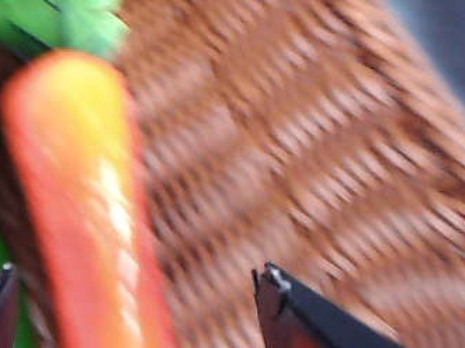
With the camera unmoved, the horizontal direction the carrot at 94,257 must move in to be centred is right.
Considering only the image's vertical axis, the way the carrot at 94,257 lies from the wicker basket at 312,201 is down.
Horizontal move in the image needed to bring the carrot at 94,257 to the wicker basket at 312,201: right.
